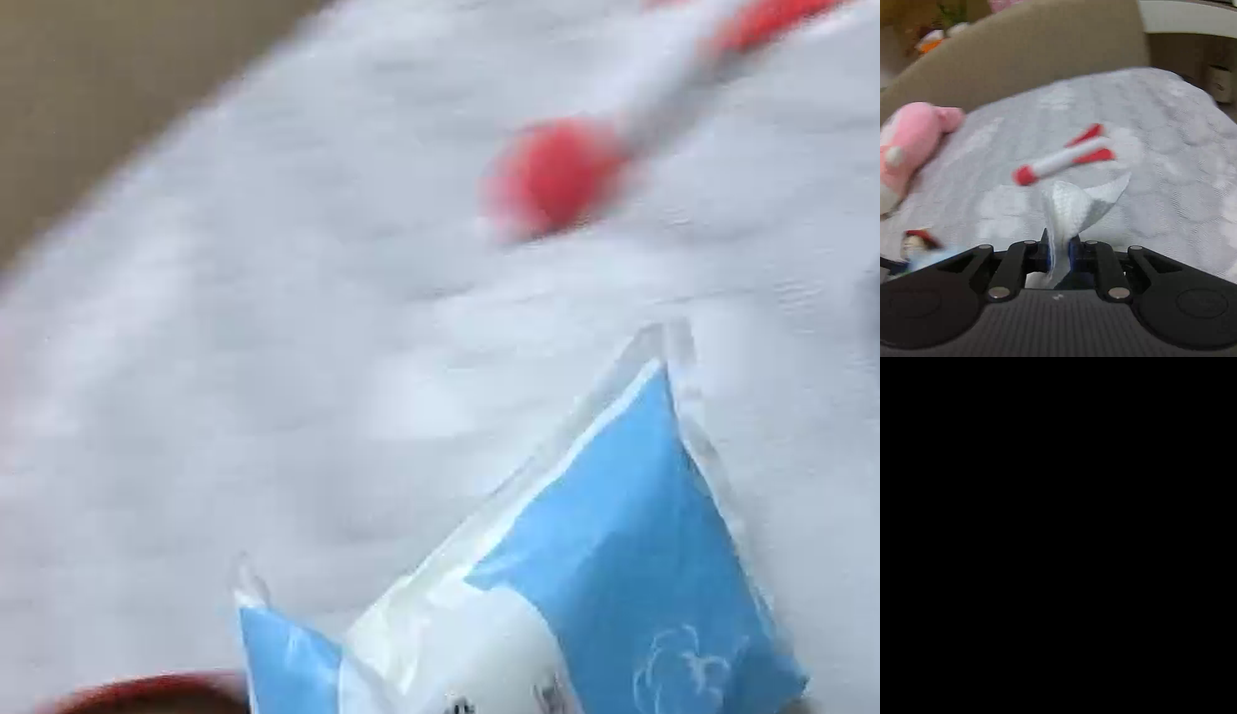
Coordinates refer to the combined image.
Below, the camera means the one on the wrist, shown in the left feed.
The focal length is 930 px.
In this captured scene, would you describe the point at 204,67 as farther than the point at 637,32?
Yes

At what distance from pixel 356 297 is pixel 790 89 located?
7.27 inches

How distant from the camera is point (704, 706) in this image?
0.420 ft

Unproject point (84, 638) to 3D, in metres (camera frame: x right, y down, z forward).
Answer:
(-0.131, 0.098, 0.312)

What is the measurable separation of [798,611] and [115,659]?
0.223 metres

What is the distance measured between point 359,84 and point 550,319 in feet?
0.985

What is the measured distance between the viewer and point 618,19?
435 mm

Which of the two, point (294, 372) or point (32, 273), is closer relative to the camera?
point (294, 372)

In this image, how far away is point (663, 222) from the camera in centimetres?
30.2

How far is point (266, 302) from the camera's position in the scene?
40.7 centimetres

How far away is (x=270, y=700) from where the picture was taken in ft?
0.370

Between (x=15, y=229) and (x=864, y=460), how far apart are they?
66.7cm

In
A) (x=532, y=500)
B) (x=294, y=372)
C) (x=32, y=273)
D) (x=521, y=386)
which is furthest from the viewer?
(x=32, y=273)

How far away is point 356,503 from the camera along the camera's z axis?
0.283 meters

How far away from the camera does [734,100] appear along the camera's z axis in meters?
0.328

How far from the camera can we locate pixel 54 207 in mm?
697

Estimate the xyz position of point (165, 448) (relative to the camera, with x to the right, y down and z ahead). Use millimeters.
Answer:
(-111, 34, 368)

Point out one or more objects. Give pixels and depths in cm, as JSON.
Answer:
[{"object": "blue-and-white tissue pack", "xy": [512, 705], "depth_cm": 11.3}]
